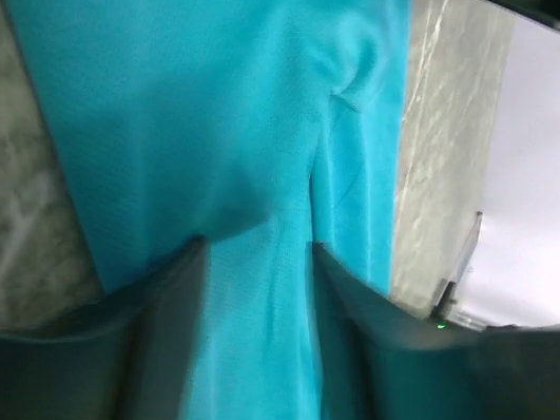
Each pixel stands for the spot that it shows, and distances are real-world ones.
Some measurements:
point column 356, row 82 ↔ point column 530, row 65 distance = 0.581 meters
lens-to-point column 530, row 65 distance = 0.625 meters
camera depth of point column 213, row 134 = 0.133 meters
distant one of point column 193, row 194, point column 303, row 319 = point column 303, row 319
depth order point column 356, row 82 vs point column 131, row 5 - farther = point column 356, row 82
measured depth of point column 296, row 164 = 0.172 meters
